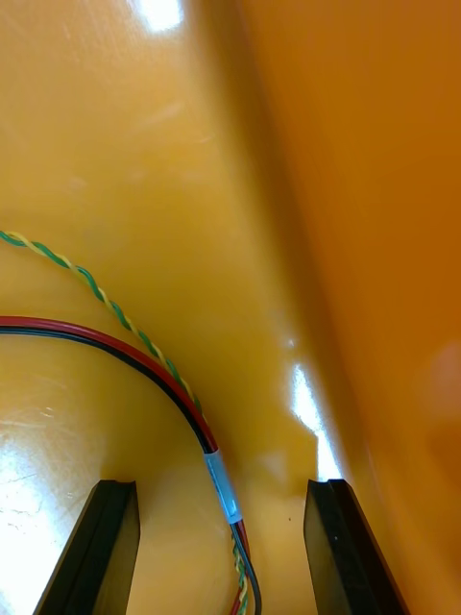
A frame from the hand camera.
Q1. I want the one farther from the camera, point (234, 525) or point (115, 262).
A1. point (234, 525)

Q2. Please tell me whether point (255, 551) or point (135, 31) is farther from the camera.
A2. point (255, 551)

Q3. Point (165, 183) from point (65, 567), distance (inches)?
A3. 3.2

